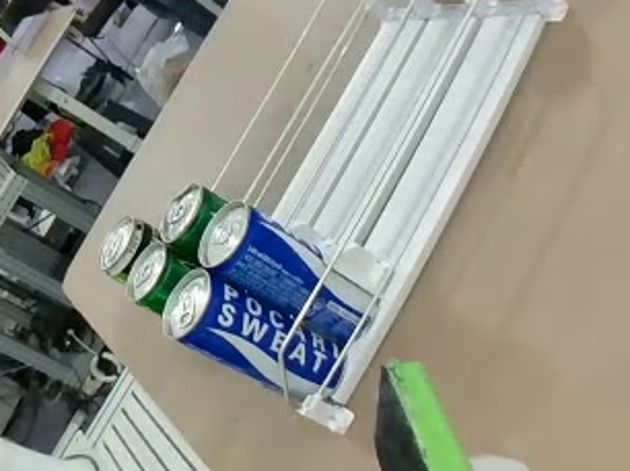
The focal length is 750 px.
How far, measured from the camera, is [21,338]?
2.854 metres

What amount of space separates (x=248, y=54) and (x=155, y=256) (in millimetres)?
505

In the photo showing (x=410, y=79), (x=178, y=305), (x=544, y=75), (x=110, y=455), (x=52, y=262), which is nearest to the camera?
(x=178, y=305)

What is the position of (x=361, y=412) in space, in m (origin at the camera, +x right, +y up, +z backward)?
(0.035, -0.126, -0.528)

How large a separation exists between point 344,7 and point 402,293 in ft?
1.411

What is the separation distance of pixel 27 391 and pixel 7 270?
106.0 centimetres

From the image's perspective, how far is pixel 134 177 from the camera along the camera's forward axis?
1.079m

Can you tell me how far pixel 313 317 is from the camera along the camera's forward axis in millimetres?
523

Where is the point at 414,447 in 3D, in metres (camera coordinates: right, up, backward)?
(0.018, -0.037, -0.128)

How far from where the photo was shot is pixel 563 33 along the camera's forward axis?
55.7 cm

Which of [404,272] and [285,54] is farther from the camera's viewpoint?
[285,54]

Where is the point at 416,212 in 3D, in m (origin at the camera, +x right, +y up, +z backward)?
(0.080, 0.017, -0.581)

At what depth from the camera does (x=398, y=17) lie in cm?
73.5

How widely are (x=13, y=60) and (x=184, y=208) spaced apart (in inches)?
97.64

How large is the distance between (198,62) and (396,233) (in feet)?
2.101

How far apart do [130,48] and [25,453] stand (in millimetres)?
3849

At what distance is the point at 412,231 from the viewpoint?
1.881 ft

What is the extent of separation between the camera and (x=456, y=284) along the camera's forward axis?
0.524 m

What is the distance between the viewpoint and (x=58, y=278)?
280.6cm

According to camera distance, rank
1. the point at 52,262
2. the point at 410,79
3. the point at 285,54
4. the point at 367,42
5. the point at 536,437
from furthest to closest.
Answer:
the point at 52,262 → the point at 285,54 → the point at 367,42 → the point at 410,79 → the point at 536,437

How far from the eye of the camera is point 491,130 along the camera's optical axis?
1.851ft

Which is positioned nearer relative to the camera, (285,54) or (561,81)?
(561,81)

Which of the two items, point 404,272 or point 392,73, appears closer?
point 404,272
